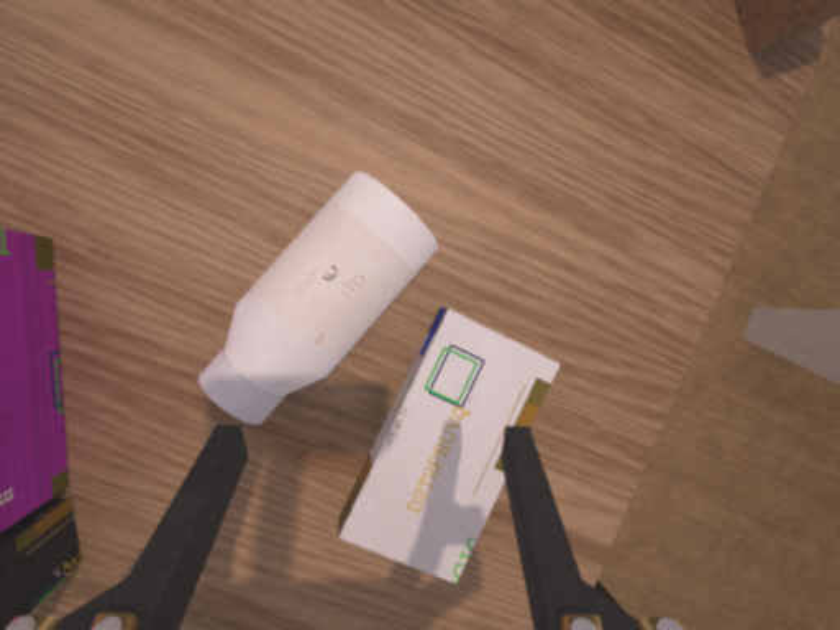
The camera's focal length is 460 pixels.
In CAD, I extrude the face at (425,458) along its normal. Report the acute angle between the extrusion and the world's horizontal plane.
90°.
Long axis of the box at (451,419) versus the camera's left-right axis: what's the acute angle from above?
64°.
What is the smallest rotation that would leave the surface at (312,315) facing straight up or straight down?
8°.
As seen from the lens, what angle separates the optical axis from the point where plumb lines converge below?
9°.
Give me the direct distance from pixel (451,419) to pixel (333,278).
79 mm.
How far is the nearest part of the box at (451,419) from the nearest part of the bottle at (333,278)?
20 mm.
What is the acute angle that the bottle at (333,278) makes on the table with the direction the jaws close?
49°.
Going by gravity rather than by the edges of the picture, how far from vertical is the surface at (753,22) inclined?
0°.
